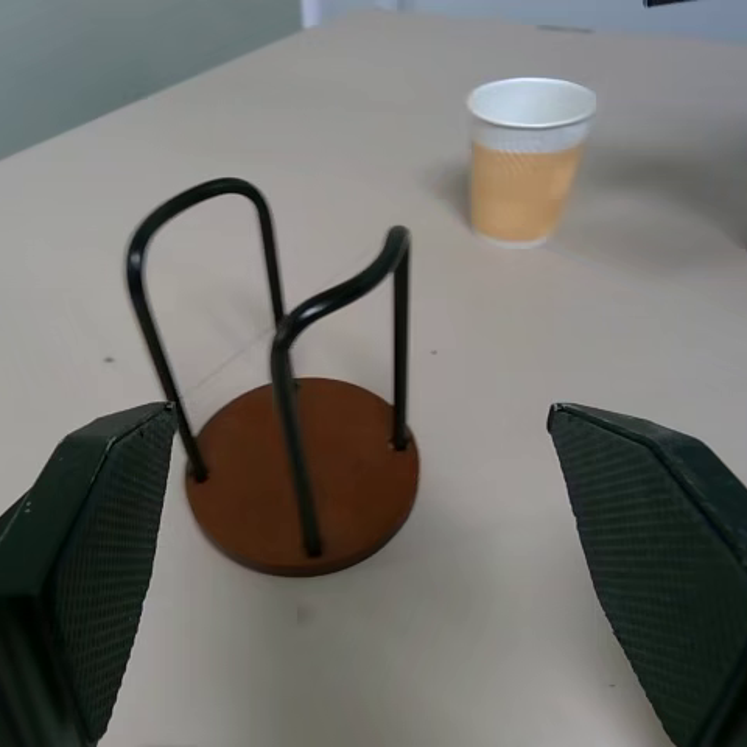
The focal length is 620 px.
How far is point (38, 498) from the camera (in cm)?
6.8
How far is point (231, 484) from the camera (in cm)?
27.0
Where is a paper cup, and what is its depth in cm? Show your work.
Pixel: (512, 193)
Opposite edges: (532, 78), (532, 246)
Span in pixels = 246 - 78 = 168 px
Real span ≈ 10.3 cm
Distance from the camera = focal length · real span / span in pixels = 620 · 10.3 / 168 = 38.0 cm
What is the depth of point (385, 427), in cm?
28.2
